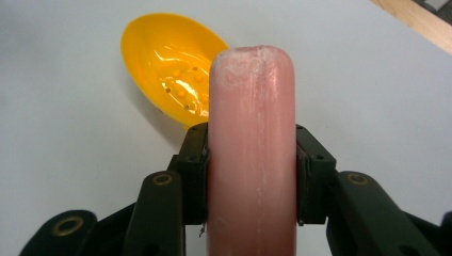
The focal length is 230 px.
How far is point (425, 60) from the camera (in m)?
0.235
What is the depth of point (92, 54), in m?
0.246
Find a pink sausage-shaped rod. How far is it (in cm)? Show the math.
Location: (252, 184)
Endpoints: (211, 150), (294, 150)
Span in pixels = 294 - 211 = 83 px
True span: about 2.8 cm
Distance = focal length * true span / span in pixels = 230 * 2.8 / 83 = 7.8 cm
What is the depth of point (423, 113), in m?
0.217
